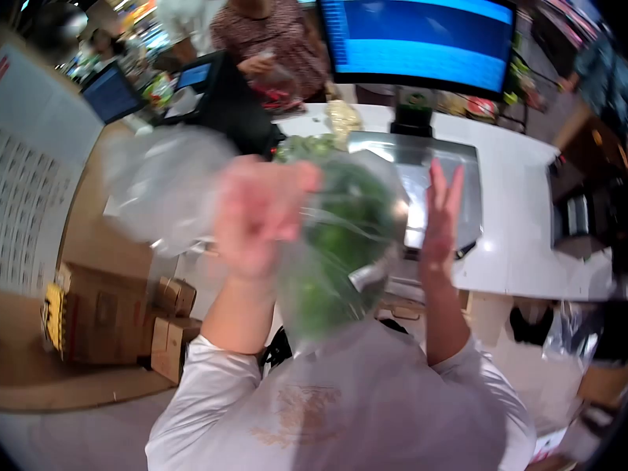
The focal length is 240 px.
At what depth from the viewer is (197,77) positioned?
449 millimetres

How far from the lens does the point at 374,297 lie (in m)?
0.264

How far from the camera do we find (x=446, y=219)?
0.252m

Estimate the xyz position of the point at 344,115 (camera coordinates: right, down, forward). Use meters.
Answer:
(0.095, -0.358, 0.658)

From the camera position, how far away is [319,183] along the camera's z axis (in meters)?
0.179

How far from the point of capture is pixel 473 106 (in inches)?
36.71

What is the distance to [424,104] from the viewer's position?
50.4 cm

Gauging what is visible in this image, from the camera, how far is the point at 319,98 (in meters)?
1.105

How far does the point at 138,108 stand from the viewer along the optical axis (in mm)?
626

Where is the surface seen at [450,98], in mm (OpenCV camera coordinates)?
(761, -737, 1013)

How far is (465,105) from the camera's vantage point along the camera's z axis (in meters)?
0.969
